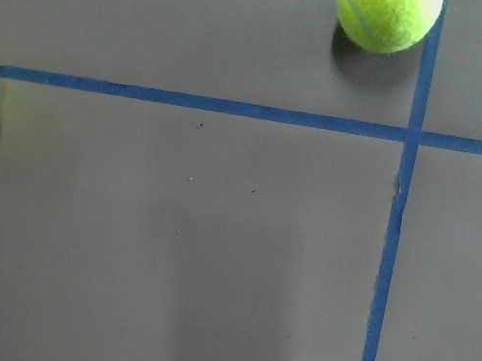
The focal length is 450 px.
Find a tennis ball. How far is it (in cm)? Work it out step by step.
Position in the image: (385, 25)
Edge pixels: (341, 25), (432, 25)
Size in the image = 432 - 341 = 91 px
Actual size: about 5.8 cm
Distance from the camera = focal length * actual size / size in the image = 450 * 5.8 / 91 = 28.7 cm
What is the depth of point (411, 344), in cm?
33.9
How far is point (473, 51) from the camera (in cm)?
32.3
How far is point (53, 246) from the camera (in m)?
0.365
